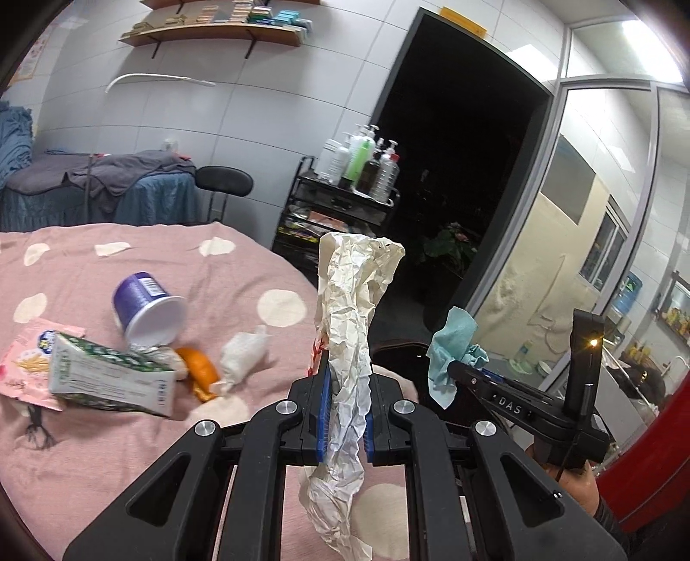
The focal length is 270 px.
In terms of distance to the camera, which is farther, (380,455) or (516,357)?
(516,357)

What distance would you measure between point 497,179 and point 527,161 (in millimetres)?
1410

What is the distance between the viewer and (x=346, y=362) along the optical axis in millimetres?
105

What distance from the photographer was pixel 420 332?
201.7 centimetres

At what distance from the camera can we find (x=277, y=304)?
0.35m

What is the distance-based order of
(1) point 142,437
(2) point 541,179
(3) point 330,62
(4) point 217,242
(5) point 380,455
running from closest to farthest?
(5) point 380,455
(1) point 142,437
(4) point 217,242
(3) point 330,62
(2) point 541,179

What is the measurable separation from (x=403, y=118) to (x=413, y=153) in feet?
1.30

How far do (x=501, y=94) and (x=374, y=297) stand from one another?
8.067ft

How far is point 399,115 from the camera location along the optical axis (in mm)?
2195

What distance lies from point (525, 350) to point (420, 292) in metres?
1.23

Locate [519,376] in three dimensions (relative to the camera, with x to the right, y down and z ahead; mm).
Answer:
(1405, 698, 1724)

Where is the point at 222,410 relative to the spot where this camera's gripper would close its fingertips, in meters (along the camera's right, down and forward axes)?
(-0.118, 0.080, 0.084)

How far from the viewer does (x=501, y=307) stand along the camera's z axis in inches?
64.63

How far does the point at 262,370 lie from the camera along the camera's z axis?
0.26 metres

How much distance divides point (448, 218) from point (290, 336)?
9.153ft

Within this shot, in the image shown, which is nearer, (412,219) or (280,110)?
(280,110)

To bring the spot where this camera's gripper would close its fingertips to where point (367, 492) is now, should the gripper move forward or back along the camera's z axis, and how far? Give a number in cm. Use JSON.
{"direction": "forward", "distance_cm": 2.7}

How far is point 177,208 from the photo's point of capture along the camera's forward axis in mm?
964

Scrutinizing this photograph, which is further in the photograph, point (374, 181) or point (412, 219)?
point (412, 219)

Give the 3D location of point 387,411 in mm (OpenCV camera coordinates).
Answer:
(14, 40, 80)

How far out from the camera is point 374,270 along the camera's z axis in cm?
14.1

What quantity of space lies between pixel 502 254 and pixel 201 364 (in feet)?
5.53

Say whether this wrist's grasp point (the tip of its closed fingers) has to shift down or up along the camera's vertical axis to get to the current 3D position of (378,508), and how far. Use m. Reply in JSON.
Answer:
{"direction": "down", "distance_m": 0.128}

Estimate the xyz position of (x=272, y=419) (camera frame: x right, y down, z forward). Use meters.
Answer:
(-0.023, 0.040, 0.073)

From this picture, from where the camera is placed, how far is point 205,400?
0.754 feet

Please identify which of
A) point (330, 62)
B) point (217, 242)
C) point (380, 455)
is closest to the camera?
point (380, 455)

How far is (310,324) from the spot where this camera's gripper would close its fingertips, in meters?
0.21
